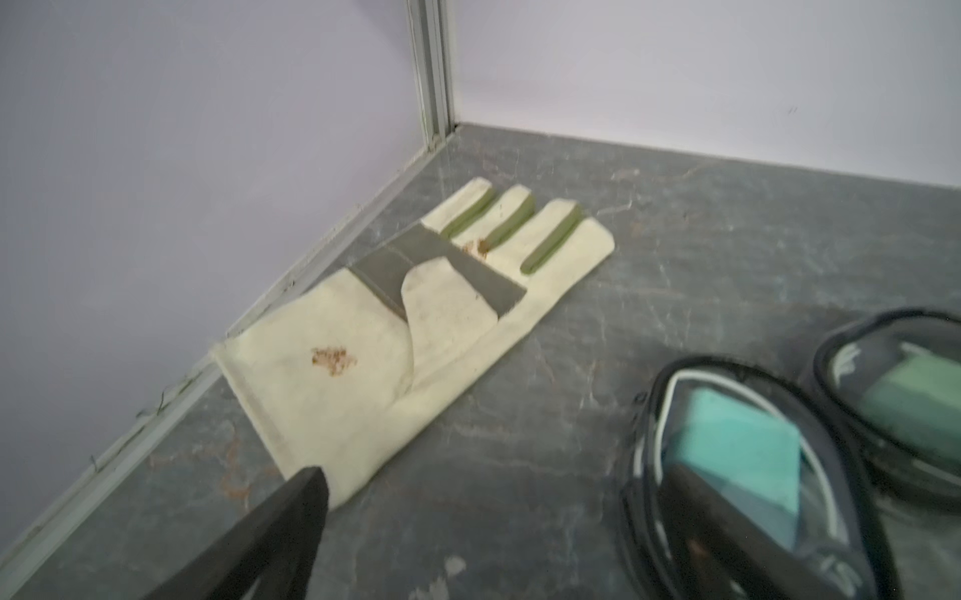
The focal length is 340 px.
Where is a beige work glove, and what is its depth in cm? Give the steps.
Position in the image: (415, 332)
Edge pixels: (261, 436), (595, 220)
Apparent size = √((595 − 261)² + (436 − 220)²) = 398 px
Physical size ≈ 26.4 cm
Distance from the camera = focal length × physical size / apparent size = 340 × 26.4 / 398 = 22.6 cm
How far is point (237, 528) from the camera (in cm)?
7.1
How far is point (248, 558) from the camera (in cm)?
6.9
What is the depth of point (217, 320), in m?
0.241
